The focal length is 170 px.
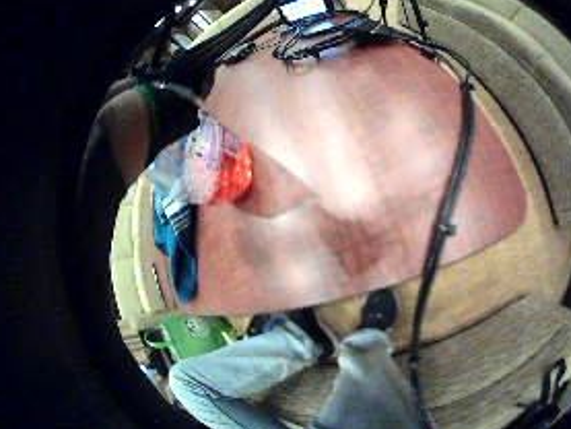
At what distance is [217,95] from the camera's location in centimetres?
31.8

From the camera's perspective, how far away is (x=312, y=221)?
149 millimetres

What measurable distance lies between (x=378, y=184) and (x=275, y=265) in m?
0.122

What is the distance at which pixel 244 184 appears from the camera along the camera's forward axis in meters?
0.188

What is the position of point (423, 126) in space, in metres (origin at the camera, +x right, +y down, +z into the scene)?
(0.114, -0.080, 0.098)

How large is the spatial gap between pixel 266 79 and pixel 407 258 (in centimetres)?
31.7

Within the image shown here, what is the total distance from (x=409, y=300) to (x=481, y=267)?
0.281 metres

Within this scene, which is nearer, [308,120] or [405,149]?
[405,149]

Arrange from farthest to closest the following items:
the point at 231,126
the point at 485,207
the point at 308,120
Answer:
the point at 231,126 → the point at 308,120 → the point at 485,207

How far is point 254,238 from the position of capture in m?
0.185

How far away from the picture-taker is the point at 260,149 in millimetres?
199

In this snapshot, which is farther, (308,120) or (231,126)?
(231,126)

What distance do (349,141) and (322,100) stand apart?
0.070 meters

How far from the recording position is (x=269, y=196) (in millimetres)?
180

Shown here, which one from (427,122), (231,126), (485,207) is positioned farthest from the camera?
(231,126)

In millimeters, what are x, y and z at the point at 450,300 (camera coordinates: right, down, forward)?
(490, 294, 303)

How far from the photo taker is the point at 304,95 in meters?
0.176

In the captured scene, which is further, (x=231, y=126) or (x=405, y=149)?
(x=231, y=126)

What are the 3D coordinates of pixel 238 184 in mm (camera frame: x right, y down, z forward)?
(-52, -31, 177)

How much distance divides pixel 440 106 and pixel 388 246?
14.6 centimetres

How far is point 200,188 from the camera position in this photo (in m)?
0.136

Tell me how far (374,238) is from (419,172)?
0.218 feet

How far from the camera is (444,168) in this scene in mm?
87
